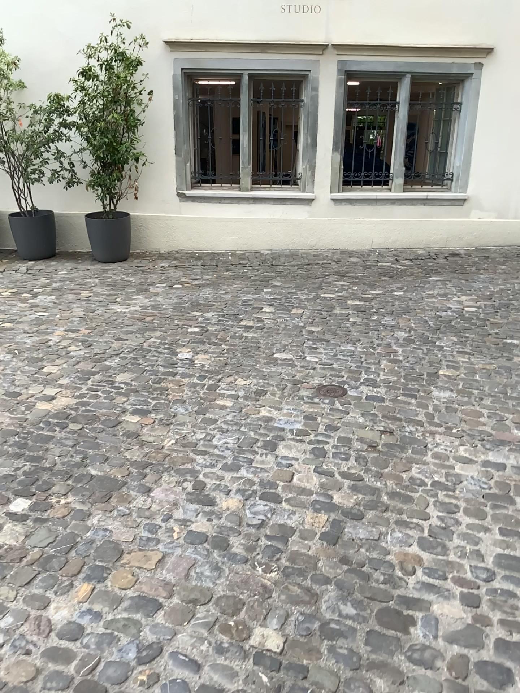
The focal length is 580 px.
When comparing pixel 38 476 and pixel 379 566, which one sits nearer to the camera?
pixel 379 566

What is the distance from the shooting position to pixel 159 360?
3963mm

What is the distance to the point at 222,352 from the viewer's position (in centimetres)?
408

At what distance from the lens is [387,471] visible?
8.74ft

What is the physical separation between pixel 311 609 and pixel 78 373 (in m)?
2.40

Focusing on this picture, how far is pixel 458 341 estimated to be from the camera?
165 inches

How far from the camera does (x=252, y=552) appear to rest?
216cm

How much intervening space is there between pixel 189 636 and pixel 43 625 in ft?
1.56

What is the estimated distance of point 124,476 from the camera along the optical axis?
266 centimetres

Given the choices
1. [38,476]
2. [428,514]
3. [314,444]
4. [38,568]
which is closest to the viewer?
[38,568]

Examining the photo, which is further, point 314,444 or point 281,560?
point 314,444

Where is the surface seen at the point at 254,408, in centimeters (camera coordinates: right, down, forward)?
(-2, 40, 327)

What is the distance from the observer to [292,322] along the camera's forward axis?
15.3ft

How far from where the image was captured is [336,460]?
275cm

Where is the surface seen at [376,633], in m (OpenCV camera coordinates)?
(0.37, 0.93, 1.82)

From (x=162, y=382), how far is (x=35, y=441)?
891 millimetres

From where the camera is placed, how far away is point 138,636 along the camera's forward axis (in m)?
1.80

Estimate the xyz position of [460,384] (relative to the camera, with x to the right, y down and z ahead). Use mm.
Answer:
(1231, 278, 3523)

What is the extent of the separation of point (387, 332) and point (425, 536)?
2.30m

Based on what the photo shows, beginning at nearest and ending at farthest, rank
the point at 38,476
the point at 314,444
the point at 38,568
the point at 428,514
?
the point at 38,568
the point at 428,514
the point at 38,476
the point at 314,444

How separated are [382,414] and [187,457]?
1.11 m

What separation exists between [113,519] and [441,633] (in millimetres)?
1302
